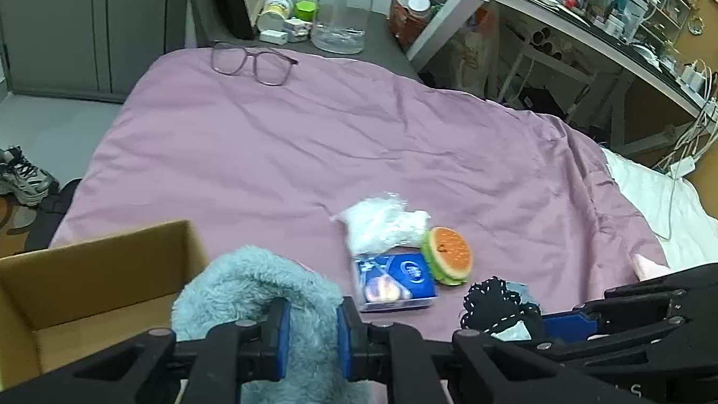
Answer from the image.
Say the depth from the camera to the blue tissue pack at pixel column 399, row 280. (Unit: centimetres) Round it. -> 35 cm.
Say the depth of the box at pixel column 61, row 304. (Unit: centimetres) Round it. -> 25 cm.
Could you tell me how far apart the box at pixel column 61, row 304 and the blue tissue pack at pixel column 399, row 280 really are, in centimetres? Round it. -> 29 cm.
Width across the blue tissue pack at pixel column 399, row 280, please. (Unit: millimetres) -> 54 mm.
